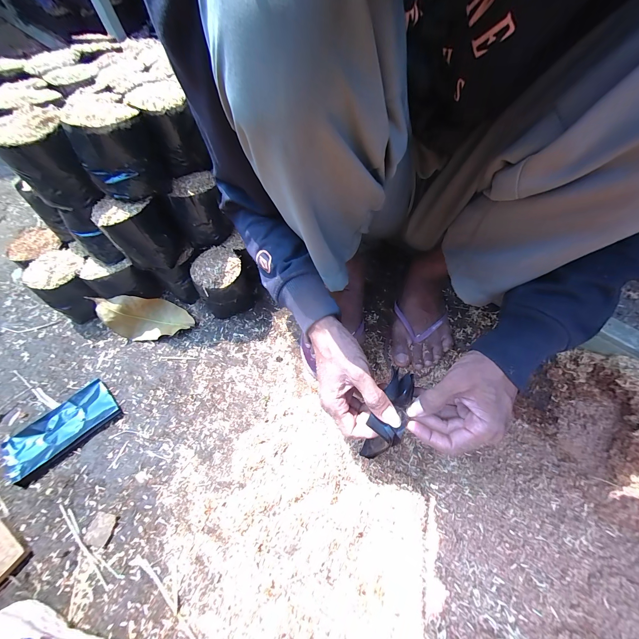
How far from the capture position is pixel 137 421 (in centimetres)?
44.2

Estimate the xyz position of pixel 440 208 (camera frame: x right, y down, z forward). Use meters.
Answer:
(0.156, -0.143, 0.349)

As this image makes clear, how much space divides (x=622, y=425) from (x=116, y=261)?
83.1 cm

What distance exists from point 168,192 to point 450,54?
40.2 centimetres

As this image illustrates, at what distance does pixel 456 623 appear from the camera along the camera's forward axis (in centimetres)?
27.6

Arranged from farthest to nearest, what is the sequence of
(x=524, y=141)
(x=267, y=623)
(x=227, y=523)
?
1. (x=227, y=523)
2. (x=267, y=623)
3. (x=524, y=141)

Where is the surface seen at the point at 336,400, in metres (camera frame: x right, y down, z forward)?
(0.018, 0.089, 0.299)

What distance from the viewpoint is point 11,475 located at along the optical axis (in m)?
0.393

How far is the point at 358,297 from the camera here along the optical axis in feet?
1.615

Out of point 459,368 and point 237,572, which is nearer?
point 459,368

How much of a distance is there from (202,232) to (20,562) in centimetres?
50.9

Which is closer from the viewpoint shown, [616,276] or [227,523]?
[616,276]

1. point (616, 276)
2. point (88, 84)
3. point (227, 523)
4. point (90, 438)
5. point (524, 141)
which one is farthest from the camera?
point (88, 84)

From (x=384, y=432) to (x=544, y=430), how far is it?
1.019 feet

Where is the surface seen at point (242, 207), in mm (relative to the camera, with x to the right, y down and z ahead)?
(-104, -150, 363)

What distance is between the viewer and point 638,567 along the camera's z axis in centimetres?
25.2

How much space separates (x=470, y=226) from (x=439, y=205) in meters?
0.056

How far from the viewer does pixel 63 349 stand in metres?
0.515

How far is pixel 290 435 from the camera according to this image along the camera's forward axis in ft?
1.393

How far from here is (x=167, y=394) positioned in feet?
1.529

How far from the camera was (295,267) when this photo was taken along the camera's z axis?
1.117ft

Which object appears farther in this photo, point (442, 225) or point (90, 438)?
point (90, 438)

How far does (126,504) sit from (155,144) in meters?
0.510
